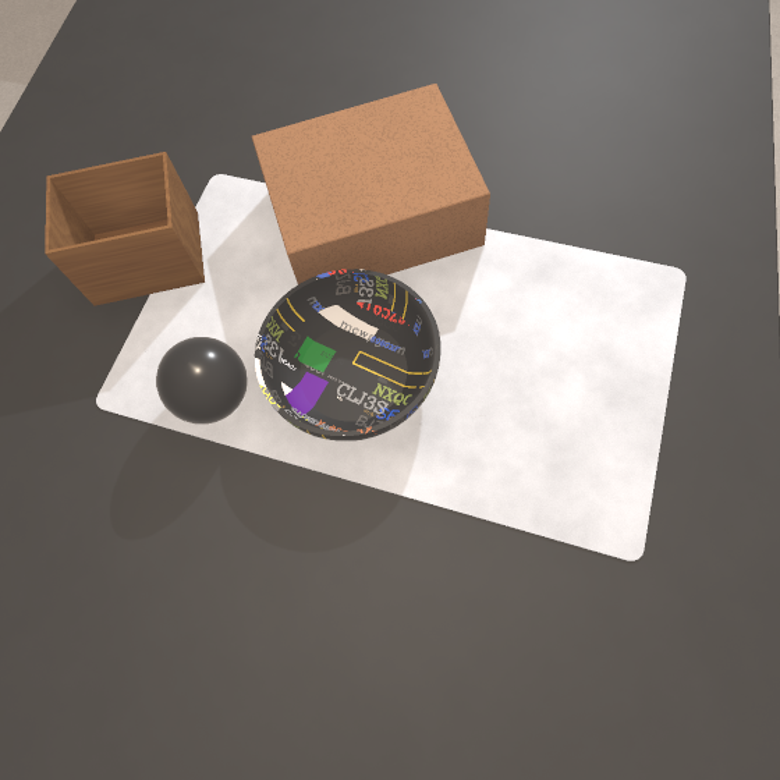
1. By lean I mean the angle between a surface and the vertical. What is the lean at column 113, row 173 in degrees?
Approximately 1 degree
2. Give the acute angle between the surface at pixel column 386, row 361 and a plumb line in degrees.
Approximately 90 degrees
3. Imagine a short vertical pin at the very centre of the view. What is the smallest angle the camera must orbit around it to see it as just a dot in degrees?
Approximately 24 degrees
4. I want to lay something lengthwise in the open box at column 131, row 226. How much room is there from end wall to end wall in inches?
Approximately 4 inches
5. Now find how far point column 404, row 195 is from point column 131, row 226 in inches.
Approximately 10 inches
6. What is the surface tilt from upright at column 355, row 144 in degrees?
Approximately 90 degrees
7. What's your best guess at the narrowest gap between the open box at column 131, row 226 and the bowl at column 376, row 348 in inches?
Approximately 4 inches
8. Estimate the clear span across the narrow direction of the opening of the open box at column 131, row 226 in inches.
Approximately 3 inches
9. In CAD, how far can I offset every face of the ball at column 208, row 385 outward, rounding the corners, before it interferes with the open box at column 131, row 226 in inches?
Approximately 3 inches
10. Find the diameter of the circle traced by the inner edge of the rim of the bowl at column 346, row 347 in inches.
Approximately 5 inches
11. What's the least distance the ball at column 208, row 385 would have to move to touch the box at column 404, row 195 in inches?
Approximately 3 inches
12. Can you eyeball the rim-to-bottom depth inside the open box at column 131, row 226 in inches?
Approximately 3 inches
